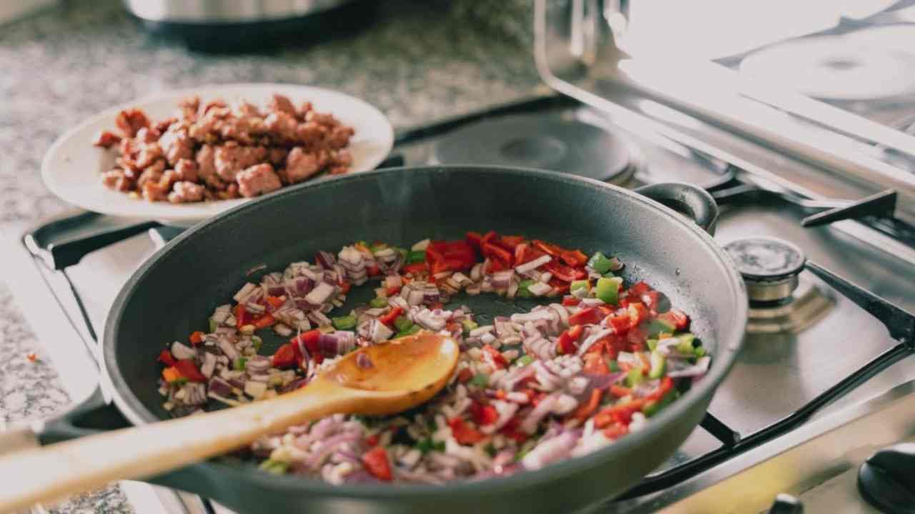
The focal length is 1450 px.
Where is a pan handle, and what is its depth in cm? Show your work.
Location: (685, 201)
Endpoints: (643, 185), (718, 217)
Size in pixels = sqrt((718 - 643)^2 + (217 - 185)^2) = 82 px
Actual size ≈ 4.1 cm
Depth = focal length * actual size / size in pixels = 1450 * 4.1 / 82 = 72.5 cm
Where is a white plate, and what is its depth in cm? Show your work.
Location: (91, 160)
Endpoints: (44, 176), (384, 116)
Size in pixels = sqrt((384 - 44)^2 + (176 - 116)^2) = 345 px
Actual size ≈ 21.5 cm
Depth = focal length * actual size / size in pixels = 1450 * 21.5 / 345 = 90.4 cm
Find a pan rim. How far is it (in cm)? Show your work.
Location: (477, 485)
Endpoints: (106, 371), (742, 339)
Size in pixels = sqrt((742 - 106)^2 + (371 - 339)^2) = 637 px
Actual size ≈ 26.3 cm
Depth = focal length * actual size / size in pixels = 1450 * 26.3 / 637 = 59.9 cm
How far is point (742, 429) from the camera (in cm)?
69.3
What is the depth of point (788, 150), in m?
0.894
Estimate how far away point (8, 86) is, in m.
1.166
